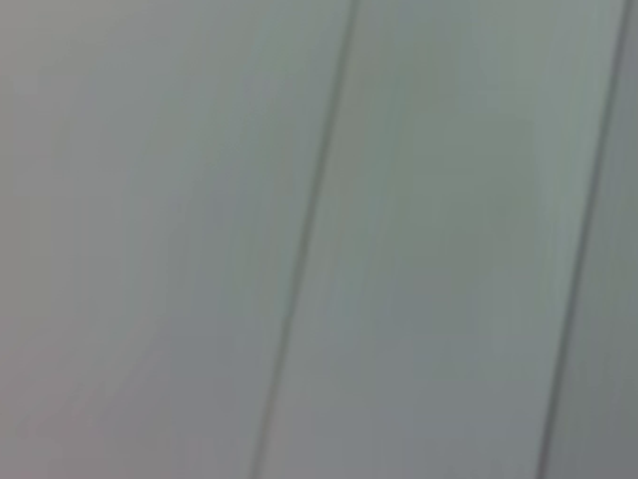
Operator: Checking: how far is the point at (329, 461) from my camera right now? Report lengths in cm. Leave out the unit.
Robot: 66.6
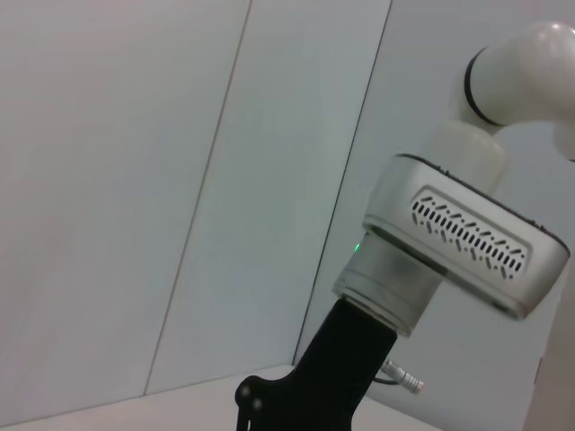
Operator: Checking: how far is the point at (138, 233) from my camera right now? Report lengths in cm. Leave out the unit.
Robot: 58.6
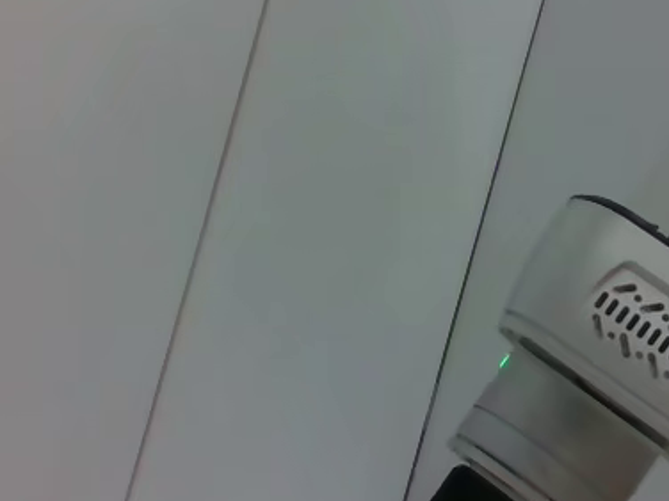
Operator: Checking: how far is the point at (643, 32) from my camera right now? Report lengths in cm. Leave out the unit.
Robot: 96.9
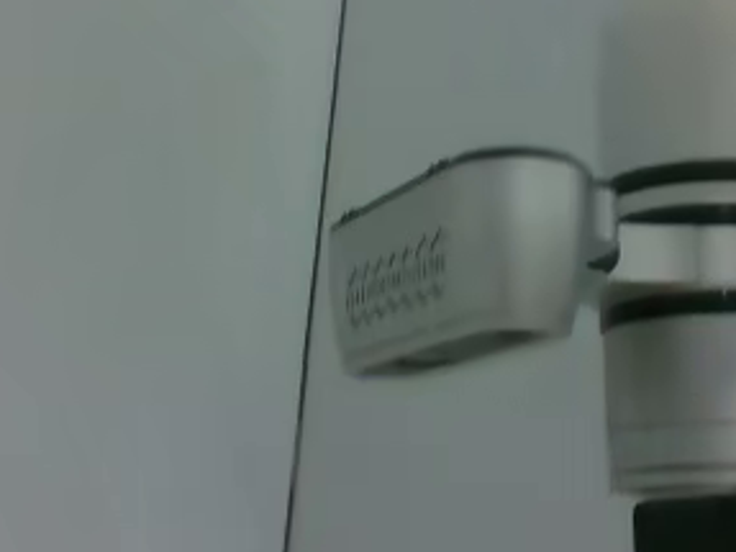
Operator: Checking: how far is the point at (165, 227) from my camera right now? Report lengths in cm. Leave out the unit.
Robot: 80.3
